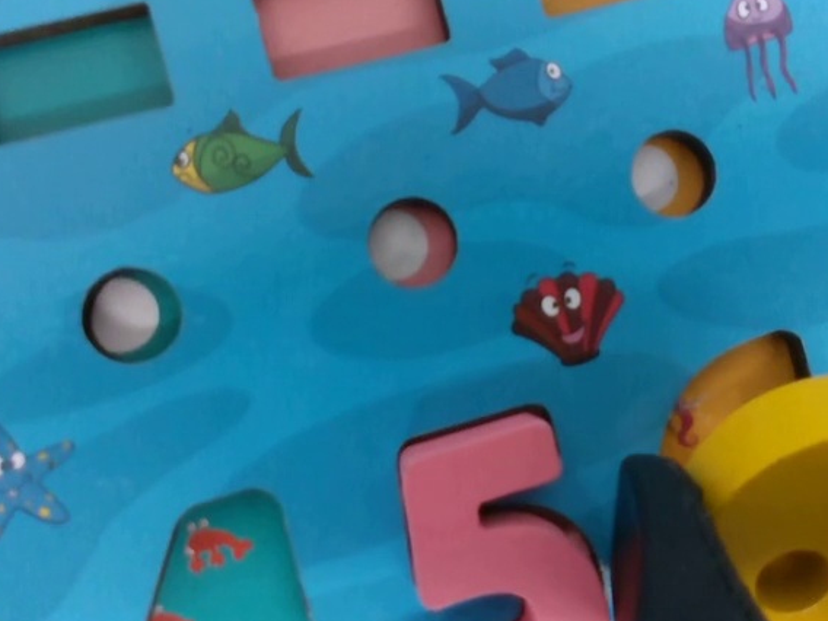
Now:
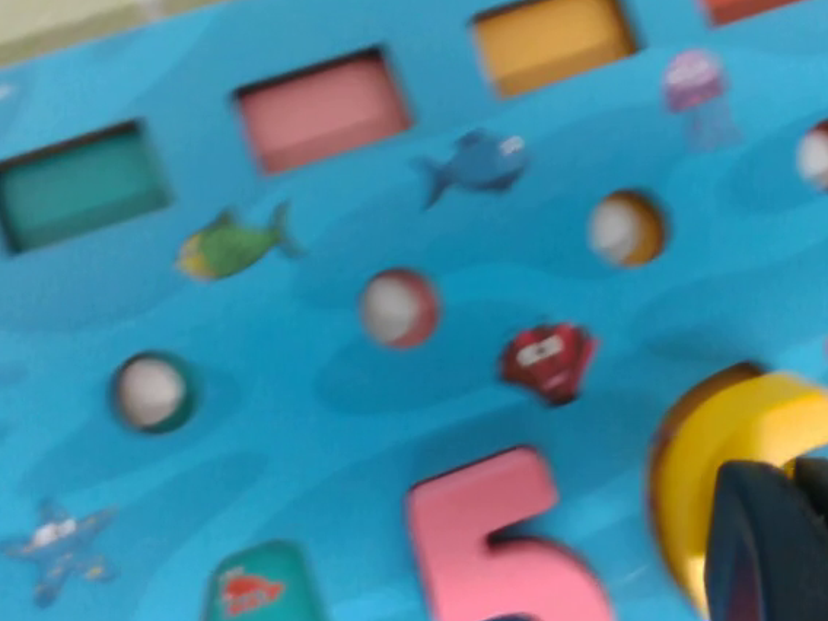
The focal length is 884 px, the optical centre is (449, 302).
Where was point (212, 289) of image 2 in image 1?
[204, 204]
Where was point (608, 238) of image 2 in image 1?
[648, 184]
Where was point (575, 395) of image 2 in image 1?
[594, 355]
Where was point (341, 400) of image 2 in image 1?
[341, 340]
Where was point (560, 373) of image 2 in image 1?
[580, 330]
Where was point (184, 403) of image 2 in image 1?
[164, 329]
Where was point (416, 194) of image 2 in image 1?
[441, 117]
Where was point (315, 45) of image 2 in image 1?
out of view
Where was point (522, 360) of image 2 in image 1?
[541, 312]
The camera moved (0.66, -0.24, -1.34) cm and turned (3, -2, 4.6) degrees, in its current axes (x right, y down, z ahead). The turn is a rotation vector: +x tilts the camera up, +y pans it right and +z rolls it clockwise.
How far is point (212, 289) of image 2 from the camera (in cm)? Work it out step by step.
Same point in image 1: (204, 204)
Lens distortion: small
Corrected for the turn = (204, 204) rotated by (-3, 2, -4.6) degrees = (233, 270)
Disparity in x = 233 − 212 = 21 px
Pixels from centre = 233 − 449 = -216 px
Depth = (focal length × move right − pixels from centre × move ahead) / disparity = (884 × 0.66 − (-216) × (-1.34)) / 21 = (583.44 − 289.44) / 21 = 294 / 21 = 14.0 cm
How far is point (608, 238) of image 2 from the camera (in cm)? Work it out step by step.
Same point in image 1: (648, 184)
Lens distortion: small
Corrected for the turn = (648, 184) rotated by (-3, 2, -4.6) degrees = (671, 213)
Disparity in x = 671 − 608 = 63 px
Pixels from centre = 671 − 449 = 222 px
Depth = (focal length × move right − pixels from centre × move ahead) / disparity = (884 × 0.66 − 222 × (-1.34)) / 63 = (583.44 − (-297.48)) / 63 = 880.92 / 63 = 14.0 cm
